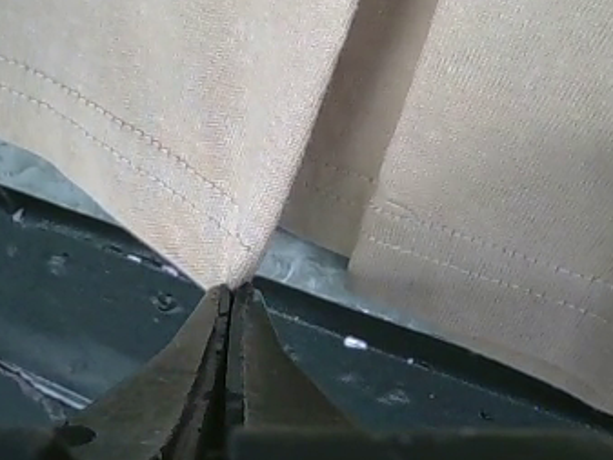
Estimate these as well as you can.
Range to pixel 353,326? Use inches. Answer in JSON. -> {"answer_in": 6.7}
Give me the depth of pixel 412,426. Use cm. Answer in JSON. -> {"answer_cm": 17.8}
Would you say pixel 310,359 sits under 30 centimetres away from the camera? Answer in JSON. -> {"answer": true}
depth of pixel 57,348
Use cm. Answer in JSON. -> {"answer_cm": 22.6}
